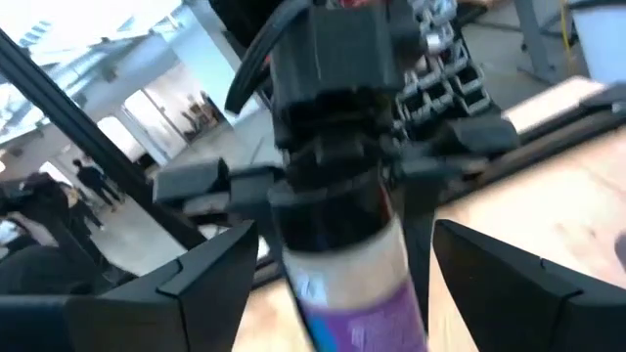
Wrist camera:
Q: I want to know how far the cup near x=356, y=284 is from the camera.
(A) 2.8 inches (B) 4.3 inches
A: B
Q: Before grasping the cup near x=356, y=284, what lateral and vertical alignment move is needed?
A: 0.2 inches to the right, then 0.7 inches down
